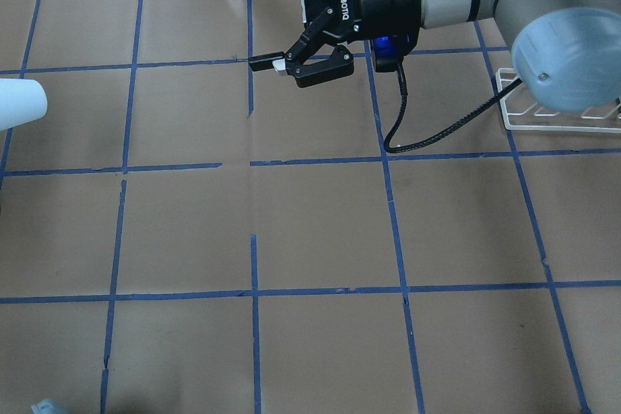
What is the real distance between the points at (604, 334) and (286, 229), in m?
0.520
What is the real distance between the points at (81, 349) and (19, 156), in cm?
39.5
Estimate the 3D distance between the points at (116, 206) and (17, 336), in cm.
26.5
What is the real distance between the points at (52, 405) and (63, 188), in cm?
43.2
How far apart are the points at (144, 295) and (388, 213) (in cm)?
44.7
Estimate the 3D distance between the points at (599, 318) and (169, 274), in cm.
69.3
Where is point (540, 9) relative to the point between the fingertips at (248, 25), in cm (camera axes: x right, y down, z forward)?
22.1, 3.3, -14.5
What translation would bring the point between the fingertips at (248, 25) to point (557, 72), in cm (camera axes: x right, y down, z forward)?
22.3, 8.4, -16.1
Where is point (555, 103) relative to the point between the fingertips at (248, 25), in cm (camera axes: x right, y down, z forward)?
23.6, 10.4, -14.0
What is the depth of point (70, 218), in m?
0.863
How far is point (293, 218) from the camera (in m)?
0.833
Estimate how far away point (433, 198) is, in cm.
83.6
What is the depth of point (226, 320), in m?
0.768
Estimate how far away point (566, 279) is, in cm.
76.9
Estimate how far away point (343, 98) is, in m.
0.934
